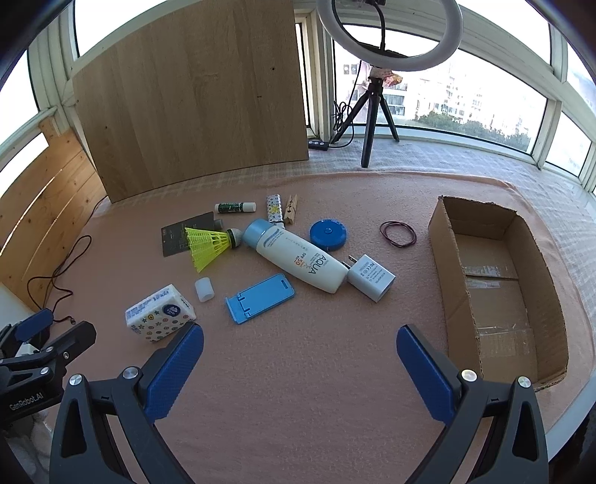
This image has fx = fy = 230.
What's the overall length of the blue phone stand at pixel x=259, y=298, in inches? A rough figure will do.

3

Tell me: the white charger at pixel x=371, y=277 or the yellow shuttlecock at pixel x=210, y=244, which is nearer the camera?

white charger

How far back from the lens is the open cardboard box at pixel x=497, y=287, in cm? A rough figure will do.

23

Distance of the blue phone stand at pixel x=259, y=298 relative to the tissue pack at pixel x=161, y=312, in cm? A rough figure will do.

12

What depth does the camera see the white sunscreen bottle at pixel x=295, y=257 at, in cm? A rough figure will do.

27

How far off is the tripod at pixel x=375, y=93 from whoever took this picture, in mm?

356

